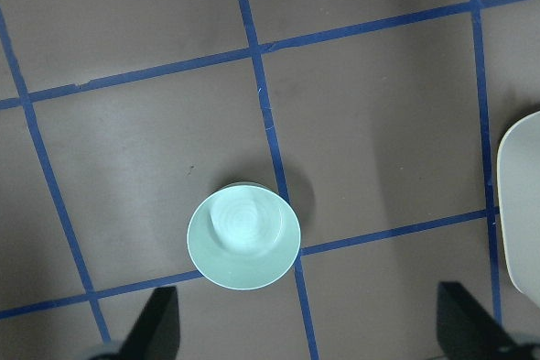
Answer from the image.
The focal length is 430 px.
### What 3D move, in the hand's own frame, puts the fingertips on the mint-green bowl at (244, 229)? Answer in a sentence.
The TCP reaches the mint-green bowl at (244, 229) after a tool-frame translation of 0.046 m left, 0.080 m down and 0.318 m forward.

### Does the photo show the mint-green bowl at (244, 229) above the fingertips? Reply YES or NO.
YES.

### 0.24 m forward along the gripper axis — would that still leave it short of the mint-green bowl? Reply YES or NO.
YES

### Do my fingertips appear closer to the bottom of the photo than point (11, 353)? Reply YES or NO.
NO.

